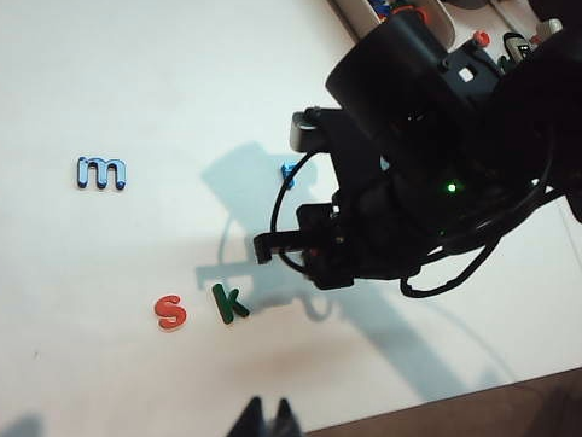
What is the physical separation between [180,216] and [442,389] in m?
0.276

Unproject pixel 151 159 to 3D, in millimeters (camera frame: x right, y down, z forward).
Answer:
(-114, -48, 455)

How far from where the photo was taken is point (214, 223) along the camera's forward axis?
17.98 inches

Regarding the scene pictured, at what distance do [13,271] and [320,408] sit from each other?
0.802ft

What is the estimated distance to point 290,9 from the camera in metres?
0.587

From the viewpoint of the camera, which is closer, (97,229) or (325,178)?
(97,229)

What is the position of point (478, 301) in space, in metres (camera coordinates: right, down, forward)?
(0.189, 0.083, 0.547)

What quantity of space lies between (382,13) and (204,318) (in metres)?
0.411

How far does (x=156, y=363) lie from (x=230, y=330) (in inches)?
2.34

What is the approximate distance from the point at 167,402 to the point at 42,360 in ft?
0.282

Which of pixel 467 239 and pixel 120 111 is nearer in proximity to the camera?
pixel 467 239

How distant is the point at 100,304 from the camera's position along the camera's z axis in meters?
0.398

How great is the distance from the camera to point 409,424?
128.8 cm

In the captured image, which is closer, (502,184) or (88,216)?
(502,184)

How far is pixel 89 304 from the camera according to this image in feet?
1.296

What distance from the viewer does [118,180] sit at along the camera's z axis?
43.2 centimetres

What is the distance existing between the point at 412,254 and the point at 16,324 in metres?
0.260

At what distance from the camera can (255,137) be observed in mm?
506

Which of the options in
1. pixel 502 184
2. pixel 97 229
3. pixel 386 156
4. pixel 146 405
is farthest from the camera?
pixel 97 229

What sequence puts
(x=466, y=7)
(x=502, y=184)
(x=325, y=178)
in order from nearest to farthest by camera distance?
(x=502, y=184) → (x=325, y=178) → (x=466, y=7)

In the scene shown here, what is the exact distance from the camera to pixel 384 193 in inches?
12.46

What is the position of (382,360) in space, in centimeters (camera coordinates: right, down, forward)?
(7.9, 12.3, 47.5)

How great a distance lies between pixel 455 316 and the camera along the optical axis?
1.728ft
